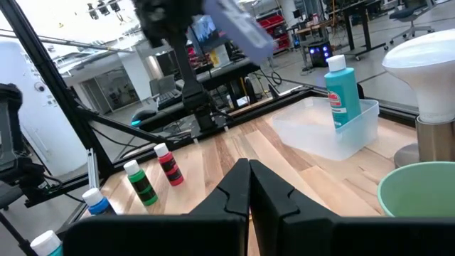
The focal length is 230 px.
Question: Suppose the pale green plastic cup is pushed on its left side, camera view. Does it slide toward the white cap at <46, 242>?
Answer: no

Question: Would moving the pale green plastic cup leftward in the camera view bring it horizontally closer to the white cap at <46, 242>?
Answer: yes

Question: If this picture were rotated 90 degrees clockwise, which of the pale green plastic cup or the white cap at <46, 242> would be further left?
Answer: the white cap

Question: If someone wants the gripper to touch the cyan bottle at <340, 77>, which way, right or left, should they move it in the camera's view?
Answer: right

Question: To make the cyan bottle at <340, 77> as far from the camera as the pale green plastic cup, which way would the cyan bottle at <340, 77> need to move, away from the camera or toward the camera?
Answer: toward the camera

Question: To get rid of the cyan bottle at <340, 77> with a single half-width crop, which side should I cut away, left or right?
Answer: right

